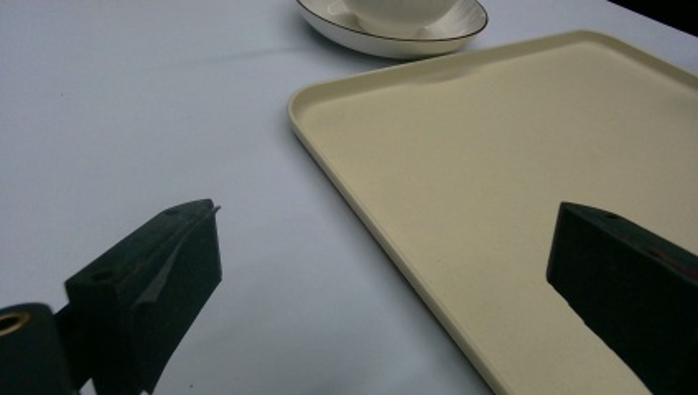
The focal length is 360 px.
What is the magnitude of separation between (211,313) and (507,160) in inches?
7.75

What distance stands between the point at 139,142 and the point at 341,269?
0.142 meters

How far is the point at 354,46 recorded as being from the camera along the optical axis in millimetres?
288

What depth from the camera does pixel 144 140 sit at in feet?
0.684

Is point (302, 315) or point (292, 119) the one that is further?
point (292, 119)

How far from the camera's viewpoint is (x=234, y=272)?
0.160m

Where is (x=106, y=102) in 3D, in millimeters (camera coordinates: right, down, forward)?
(-156, -61, 227)

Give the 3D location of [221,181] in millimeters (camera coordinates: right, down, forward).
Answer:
(-70, -9, 195)

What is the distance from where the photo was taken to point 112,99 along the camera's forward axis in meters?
0.231

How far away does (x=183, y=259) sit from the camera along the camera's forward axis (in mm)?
74

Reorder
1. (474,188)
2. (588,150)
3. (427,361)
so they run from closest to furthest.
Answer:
(427,361), (474,188), (588,150)

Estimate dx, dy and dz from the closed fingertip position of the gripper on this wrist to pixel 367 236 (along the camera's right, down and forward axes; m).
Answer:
(0.000, 0.012, 0.069)

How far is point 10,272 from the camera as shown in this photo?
147 mm

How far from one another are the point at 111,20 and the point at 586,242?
0.371 metres

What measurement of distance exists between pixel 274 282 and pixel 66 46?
0.255 metres

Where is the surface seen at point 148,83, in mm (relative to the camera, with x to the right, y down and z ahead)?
(-140, -80, 247)

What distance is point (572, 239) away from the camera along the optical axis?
0.086 metres

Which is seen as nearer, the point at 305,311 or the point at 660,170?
the point at 305,311

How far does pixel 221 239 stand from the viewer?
170 millimetres

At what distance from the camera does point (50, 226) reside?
0.537ft

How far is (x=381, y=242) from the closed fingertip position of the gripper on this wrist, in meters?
0.058

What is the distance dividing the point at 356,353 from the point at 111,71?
0.829ft

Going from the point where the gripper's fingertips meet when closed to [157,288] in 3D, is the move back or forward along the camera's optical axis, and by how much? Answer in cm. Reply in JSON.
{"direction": "back", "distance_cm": 4.9}

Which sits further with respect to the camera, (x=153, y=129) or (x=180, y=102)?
(x=180, y=102)

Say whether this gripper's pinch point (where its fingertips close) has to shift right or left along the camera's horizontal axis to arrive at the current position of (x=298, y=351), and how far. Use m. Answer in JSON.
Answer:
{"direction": "left", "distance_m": 0.029}

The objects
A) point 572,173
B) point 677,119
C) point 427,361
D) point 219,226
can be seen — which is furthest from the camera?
point 677,119

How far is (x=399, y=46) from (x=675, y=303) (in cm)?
25.5
